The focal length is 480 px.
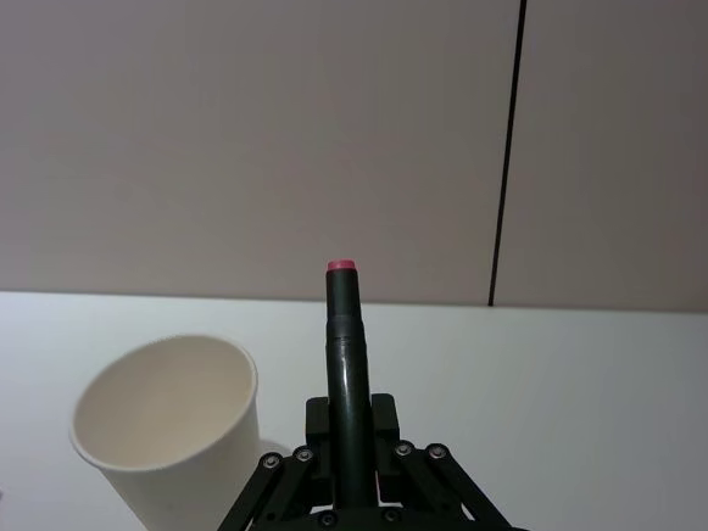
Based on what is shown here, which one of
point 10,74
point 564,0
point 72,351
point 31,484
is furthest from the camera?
point 72,351

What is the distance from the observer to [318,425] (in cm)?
16.1

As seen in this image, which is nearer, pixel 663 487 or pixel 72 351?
pixel 663 487

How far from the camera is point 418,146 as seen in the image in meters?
0.38

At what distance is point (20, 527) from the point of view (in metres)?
0.32

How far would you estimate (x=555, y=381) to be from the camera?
387 millimetres

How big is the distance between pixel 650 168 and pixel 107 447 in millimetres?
405

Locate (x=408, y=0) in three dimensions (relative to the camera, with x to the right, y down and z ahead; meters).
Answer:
(0.037, -0.179, 0.324)

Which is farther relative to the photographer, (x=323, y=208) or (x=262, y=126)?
(x=323, y=208)

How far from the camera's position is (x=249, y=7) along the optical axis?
34.0 cm

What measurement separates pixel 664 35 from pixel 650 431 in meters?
0.27

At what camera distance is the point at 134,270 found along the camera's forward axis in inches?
19.75

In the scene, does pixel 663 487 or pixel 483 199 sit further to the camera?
pixel 483 199

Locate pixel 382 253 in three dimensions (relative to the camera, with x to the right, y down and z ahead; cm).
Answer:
(2.6, -1.1, 44.3)

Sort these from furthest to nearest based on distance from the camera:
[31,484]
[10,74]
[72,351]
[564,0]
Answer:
[72,351]
[10,74]
[31,484]
[564,0]

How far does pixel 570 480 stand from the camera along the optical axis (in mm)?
325

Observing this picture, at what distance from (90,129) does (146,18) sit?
117 millimetres

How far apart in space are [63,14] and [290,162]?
205 mm

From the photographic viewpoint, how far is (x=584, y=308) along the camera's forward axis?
17.52 inches

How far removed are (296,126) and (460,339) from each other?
0.757 ft

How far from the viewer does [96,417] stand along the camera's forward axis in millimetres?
242

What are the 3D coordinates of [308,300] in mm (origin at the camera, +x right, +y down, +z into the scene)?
(-46, 35, 489)

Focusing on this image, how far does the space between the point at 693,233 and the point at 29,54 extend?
55.6cm
